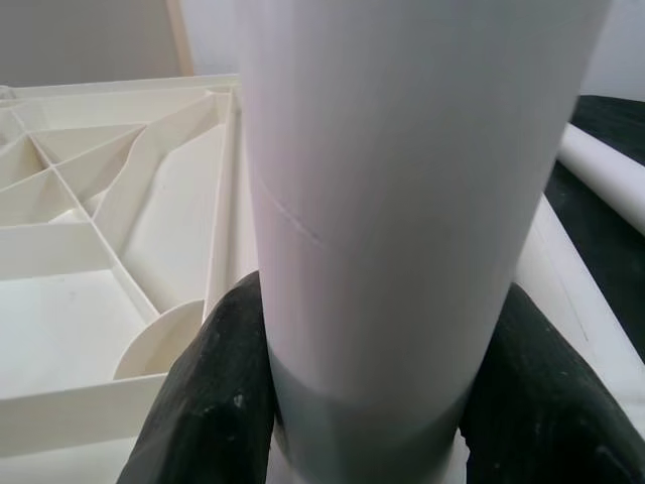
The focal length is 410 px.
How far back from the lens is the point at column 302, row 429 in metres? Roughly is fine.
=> 0.06
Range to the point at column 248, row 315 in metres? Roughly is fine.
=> 0.07
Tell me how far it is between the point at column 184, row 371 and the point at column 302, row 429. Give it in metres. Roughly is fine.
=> 0.02
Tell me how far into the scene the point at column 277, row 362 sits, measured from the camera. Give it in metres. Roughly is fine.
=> 0.06
